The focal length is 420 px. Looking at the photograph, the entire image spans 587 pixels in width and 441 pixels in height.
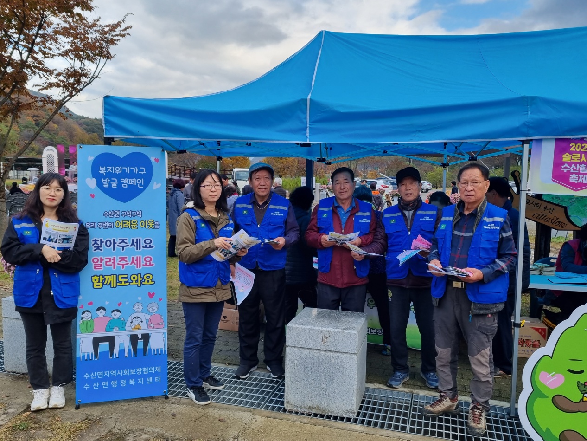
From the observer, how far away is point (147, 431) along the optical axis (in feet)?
10.0

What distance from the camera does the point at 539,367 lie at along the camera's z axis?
2902 millimetres

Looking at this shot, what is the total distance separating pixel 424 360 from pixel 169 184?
2255cm

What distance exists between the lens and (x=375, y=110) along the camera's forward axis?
10.1 ft

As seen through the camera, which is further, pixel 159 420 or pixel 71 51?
pixel 71 51

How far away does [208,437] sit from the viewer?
2991 millimetres

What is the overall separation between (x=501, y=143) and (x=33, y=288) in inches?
178

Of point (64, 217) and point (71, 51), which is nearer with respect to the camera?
point (64, 217)

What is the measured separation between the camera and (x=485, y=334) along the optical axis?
2.98 metres

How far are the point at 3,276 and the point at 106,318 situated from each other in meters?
6.19

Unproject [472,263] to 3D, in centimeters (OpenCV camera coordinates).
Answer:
(125, 30, 294)

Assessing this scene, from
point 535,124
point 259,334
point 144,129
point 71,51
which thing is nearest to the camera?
point 535,124

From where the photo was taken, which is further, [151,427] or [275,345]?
[275,345]

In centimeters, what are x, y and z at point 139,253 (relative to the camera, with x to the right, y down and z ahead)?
(-125, 27, 346)

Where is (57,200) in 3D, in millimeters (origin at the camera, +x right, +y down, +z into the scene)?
(-1783, -152, 3221)

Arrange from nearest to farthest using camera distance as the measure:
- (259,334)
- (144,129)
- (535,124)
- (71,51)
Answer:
(535,124) < (144,129) < (259,334) < (71,51)

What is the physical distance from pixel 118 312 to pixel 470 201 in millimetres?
2843

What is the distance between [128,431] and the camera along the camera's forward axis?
306 centimetres

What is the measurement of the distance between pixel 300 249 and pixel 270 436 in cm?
184

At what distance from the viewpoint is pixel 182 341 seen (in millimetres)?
4944

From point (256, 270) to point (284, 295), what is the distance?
0.36 m

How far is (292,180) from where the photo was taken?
33809mm

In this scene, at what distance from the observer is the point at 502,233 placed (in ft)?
9.71
